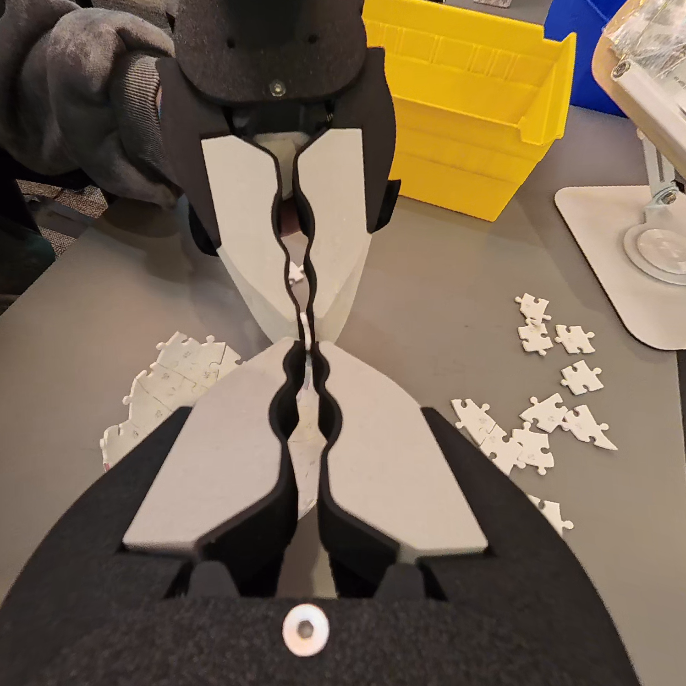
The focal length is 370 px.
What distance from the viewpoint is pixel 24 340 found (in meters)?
0.293

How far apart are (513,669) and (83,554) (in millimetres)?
65

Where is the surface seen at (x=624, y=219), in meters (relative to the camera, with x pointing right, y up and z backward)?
(0.312, 0.134, -0.466)

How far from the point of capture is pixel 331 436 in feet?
0.309

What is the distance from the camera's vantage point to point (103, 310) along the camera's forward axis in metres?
0.319

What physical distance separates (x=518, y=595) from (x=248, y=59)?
181 mm

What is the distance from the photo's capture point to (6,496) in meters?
0.228

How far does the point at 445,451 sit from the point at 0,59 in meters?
0.402

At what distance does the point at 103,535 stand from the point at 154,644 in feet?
0.079

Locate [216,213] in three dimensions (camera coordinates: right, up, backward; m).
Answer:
(-0.050, 0.048, -0.143)

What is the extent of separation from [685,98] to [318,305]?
36.4 centimetres

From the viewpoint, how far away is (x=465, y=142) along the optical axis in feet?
1.240

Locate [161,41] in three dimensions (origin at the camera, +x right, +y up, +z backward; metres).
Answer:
(-0.124, 0.198, -0.255)

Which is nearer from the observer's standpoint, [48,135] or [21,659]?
[21,659]

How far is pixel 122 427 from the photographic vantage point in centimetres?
20.2

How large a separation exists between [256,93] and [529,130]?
42.9 centimetres

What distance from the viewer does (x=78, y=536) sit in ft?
0.185

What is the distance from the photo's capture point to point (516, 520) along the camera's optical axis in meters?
0.069

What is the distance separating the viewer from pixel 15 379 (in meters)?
0.274
